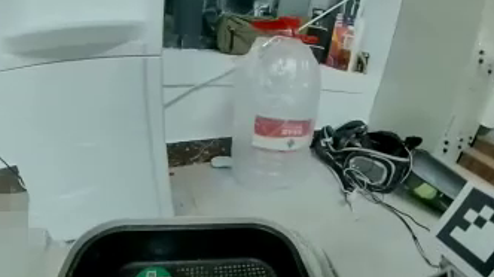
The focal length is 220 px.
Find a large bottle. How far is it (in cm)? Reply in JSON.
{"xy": [280, 78], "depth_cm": 55.8}
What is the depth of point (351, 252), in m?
0.556
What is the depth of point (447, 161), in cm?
101.1
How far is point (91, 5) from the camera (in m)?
0.242
